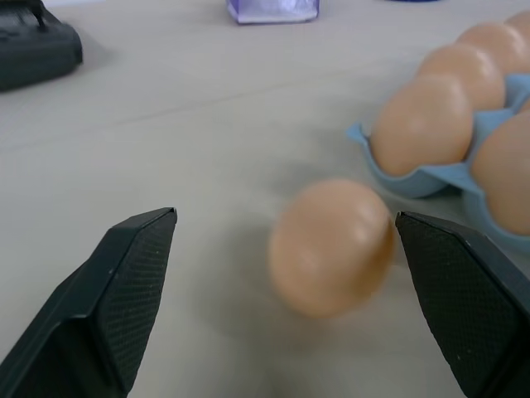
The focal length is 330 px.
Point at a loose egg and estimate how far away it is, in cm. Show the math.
Location: (332, 246)
Opposite edges: (282, 297), (381, 199)
Size in the image = √((381 - 282)² + (297 - 199)²) = 139 px
Real size ≈ 4.4 cm
Distance = focal length × real size / size in the image = 330 × 4.4 / 139 = 10.4 cm
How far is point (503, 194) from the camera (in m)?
0.10
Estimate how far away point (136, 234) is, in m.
0.07
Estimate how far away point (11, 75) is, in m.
0.27
